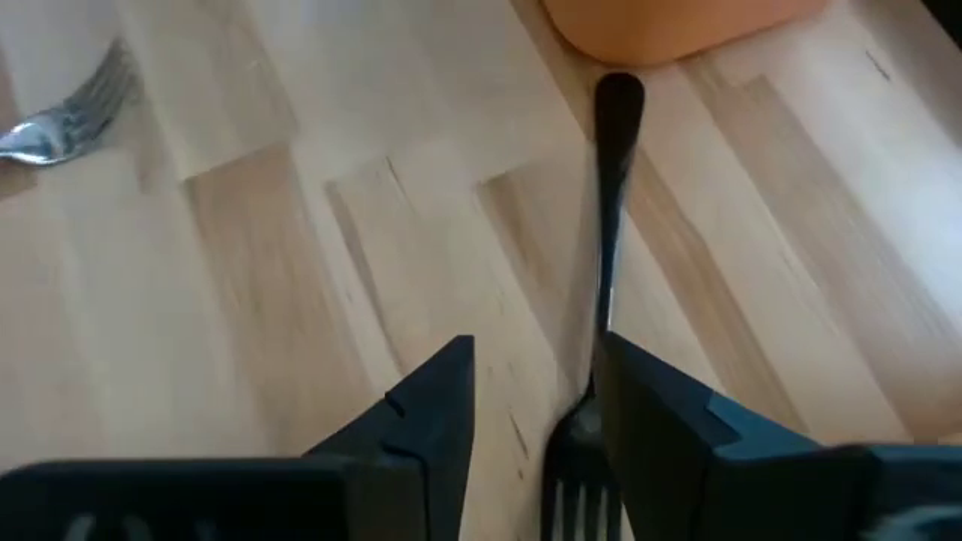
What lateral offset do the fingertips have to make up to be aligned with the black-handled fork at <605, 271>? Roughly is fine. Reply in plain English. The left/right displacement of the black-handled fork at <605, 271> relative to the tool tip is 3 centimetres to the right.
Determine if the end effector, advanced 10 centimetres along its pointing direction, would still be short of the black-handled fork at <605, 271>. no
